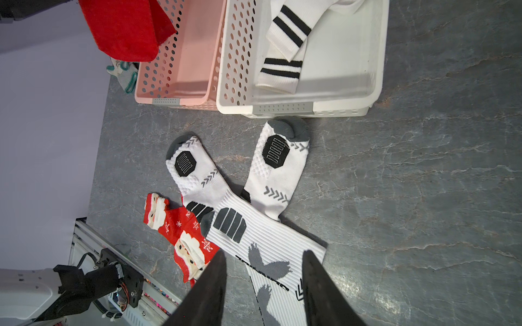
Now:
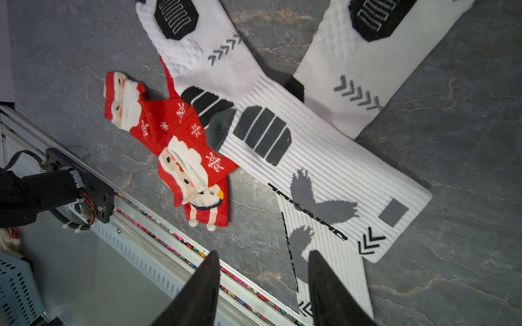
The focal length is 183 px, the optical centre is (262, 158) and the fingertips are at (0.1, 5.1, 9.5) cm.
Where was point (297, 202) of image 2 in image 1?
[254, 266]
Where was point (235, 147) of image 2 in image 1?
[214, 234]
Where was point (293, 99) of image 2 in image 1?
[243, 202]
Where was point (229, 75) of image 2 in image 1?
[211, 192]
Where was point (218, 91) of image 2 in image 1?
[205, 202]
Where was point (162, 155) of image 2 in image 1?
[177, 244]
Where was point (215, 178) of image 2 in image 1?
[208, 256]
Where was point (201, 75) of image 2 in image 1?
[197, 193]
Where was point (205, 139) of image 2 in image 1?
[200, 230]
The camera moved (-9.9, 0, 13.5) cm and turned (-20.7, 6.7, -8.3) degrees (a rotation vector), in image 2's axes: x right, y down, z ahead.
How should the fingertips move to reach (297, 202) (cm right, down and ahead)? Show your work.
In image 1: (254, 266)
Lens distortion: small
With the camera's turn undone = (254, 266) rotated by (20.7, -6.7, 8.3) degrees = (225, 187)
Disparity in x = 225 - 297 = -72 px
Pixels from centre = 225 - 262 = -37 px
Depth = (focal length × move right - pixels from centre × move ahead) / disparity = (183 × (-9.9) - (-37) × 13.5) / (-72) = (-1811.7 - (-499.5)) / (-72) = -1312.2 / (-72) = 18.2 cm
Right of the camera ≈ 3.6 cm
Down from the camera ≈ 4.0 cm
Offset = (right, down, depth) - fingertips = (3.6, 4.0, 18.2) - (0.1, 5.1, 9.5) = (3.5, -1.1, 8.7) cm
Between the fingers? no
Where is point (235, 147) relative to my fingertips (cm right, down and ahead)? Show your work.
In image 1: (214, 234)
Lens distortion: small
With the camera's turn undone = (214, 234) rotated by (20.7, -6.7, 8.3) degrees = (189, 157)
Disparity in x = 189 - 235 = -46 px
Pixels from centre = 189 - 262 = -73 px
Depth = (focal length × move right - pixels from centre × move ahead) / disparity = (183 × (-9.9) - (-73) × 13.5) / (-46) = (-1811.7 - (-985.5)) / (-46) = -826.2 / (-46) = 18.0 cm
Right of the camera = (x - centre x) × depth / focal length = (235 - 262) × 18.0 / 183 = -2.7 cm
Down from the camera = (y - centre y) × depth / focal length = (147 - 158) × 18.0 / 183 = -1.1 cm
Offset = (right, down, depth) - fingertips = (-2.7, -1.1, 18.0) - (0.1, 5.1, 9.5) = (-2.8, -6.2, 8.5) cm
Between the fingers? no
